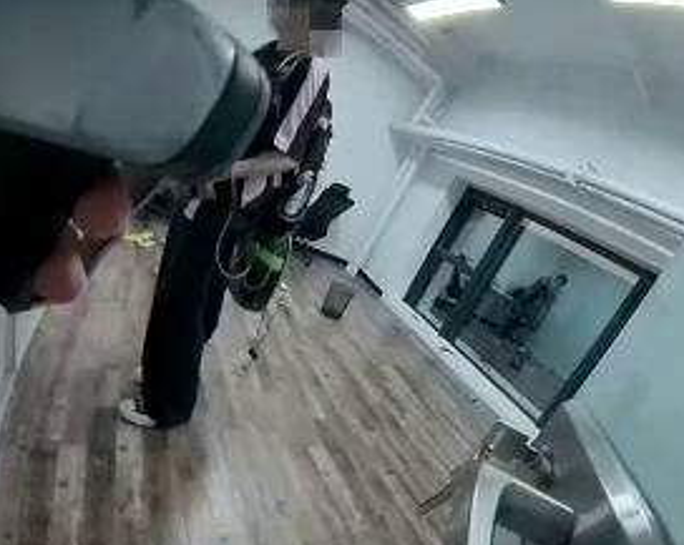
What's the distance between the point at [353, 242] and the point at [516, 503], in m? ~4.39 m
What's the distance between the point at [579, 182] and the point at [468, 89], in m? ~2.15 m
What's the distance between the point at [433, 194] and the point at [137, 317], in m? ~3.00 m
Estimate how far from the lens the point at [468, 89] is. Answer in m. ~3.97 m
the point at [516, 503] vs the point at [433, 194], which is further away the point at [433, 194]
